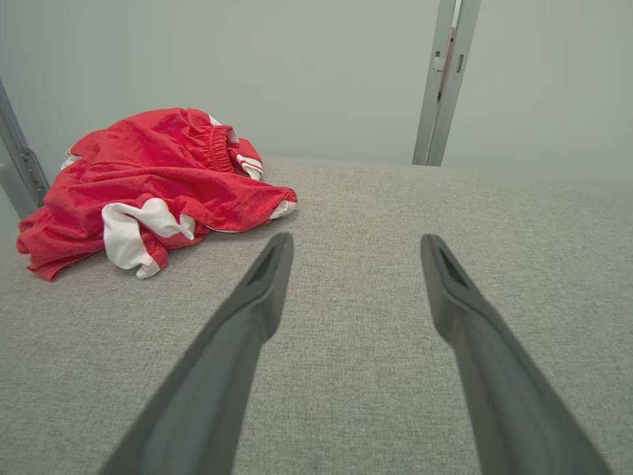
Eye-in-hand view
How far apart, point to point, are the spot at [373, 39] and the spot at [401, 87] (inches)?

Roughly 4in in a straight line.

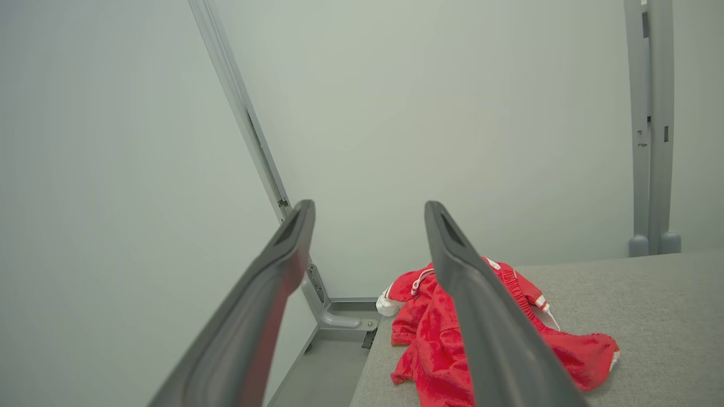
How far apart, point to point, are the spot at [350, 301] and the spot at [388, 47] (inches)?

Roughly 33in in a straight line.

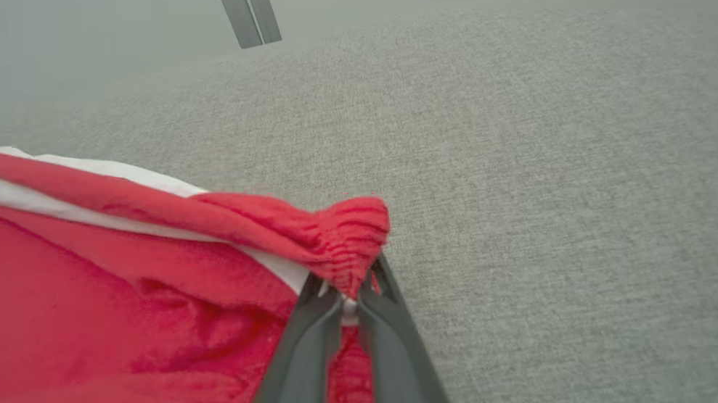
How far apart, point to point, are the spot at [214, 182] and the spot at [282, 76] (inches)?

Roughly 4in in a straight line.

